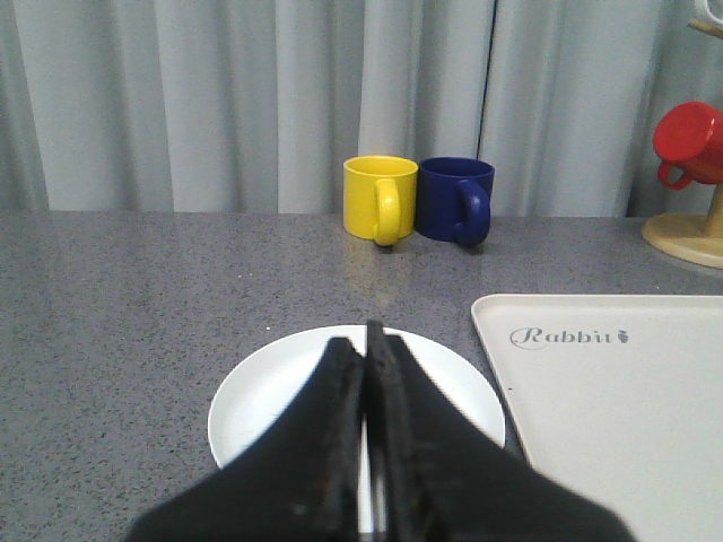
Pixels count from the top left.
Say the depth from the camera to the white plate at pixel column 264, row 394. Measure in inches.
15.4
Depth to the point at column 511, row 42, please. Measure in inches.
25.5
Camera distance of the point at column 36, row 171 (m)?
0.719
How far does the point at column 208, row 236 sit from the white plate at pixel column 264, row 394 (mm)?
311
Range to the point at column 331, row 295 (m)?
0.527
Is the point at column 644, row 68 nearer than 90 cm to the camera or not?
yes
